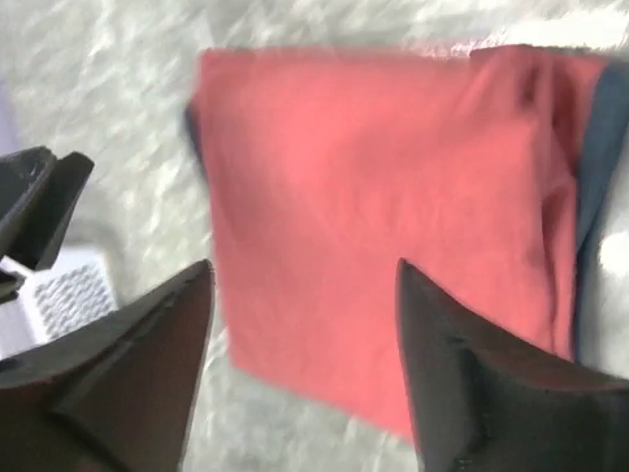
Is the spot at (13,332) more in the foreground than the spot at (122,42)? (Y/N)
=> N
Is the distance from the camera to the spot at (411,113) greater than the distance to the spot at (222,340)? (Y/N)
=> N
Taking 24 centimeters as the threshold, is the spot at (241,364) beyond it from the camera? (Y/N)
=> Y
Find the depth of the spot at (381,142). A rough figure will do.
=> about 25 centimeters
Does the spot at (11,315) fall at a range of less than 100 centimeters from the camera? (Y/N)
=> Y
